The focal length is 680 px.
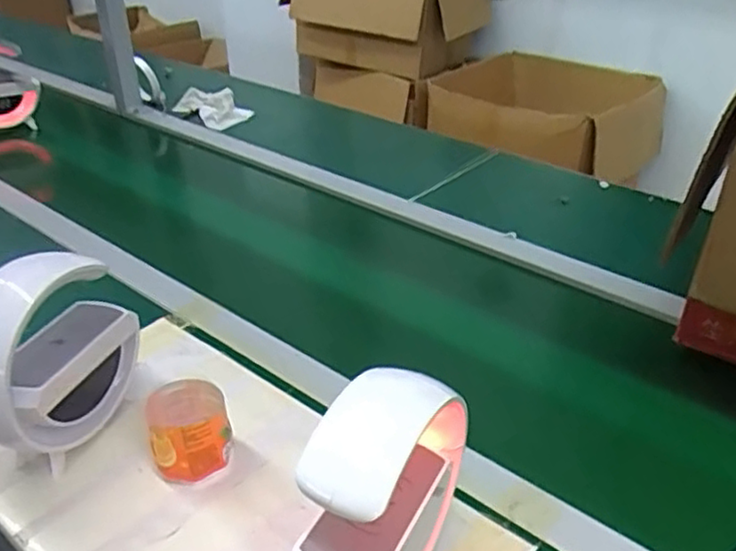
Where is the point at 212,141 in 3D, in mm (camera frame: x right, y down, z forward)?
(-270, -233, 1180)

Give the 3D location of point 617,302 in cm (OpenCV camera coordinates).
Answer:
(29.9, 3.2, 81.2)

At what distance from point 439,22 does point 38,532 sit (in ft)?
5.693

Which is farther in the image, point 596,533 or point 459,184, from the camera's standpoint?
point 459,184

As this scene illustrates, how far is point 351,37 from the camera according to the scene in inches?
76.28

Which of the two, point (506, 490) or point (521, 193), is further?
point (521, 193)

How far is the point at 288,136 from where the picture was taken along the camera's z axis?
1.299 m

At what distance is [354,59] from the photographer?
6.660 feet

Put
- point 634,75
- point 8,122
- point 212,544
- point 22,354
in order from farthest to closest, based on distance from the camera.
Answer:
point 634,75 > point 8,122 > point 22,354 > point 212,544

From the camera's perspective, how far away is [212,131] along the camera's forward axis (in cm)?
121.0

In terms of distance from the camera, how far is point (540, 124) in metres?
1.781

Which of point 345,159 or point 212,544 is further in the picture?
point 345,159

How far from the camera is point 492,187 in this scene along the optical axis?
104.6cm

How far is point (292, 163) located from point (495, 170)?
0.320 metres

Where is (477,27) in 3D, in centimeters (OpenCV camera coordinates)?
(33.2, -74.8, 204.9)

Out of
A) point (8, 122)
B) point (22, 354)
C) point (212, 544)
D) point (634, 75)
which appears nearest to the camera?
point (212, 544)

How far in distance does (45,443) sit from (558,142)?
5.030 ft

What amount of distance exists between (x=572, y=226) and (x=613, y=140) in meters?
0.832

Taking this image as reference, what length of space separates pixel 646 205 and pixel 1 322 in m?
0.830

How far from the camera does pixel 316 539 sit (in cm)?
39.0

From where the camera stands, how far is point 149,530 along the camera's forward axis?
0.496 metres

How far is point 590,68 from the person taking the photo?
2082 mm

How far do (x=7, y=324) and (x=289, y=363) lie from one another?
266mm
